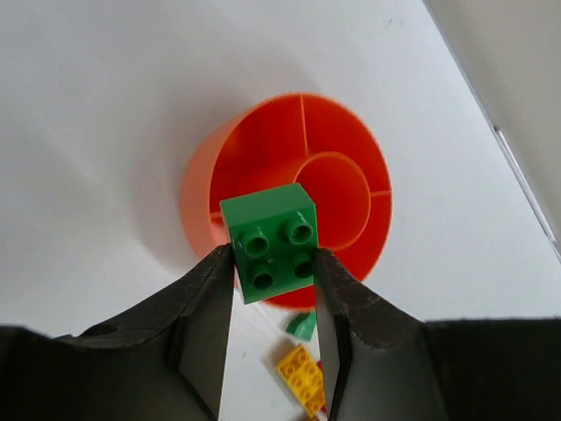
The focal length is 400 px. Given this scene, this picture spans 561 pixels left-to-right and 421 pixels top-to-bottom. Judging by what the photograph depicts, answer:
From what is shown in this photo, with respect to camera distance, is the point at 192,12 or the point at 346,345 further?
the point at 192,12

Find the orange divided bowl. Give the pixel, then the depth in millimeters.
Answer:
(200, 195), 253 millimeters

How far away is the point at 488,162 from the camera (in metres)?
0.512

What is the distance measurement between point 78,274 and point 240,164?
0.488 feet

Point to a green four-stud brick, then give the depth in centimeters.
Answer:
[267,240], 13.8 centimeters

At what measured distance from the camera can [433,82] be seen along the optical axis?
1.513 ft

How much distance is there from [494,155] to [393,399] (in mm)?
549

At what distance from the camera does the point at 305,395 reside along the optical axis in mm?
357

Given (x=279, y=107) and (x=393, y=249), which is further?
(x=393, y=249)

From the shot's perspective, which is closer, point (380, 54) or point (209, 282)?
point (209, 282)

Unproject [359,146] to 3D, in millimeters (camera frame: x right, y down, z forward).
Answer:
(60, -49, 302)

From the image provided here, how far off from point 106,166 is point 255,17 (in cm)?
18.5

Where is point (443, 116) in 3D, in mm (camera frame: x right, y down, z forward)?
(197, -114, 470)

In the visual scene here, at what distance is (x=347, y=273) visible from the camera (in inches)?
4.40

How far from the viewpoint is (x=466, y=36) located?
1.594ft

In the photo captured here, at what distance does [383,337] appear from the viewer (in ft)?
0.215

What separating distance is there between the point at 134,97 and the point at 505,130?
486 mm

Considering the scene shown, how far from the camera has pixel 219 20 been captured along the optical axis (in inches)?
13.19

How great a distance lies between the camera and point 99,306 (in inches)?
11.48
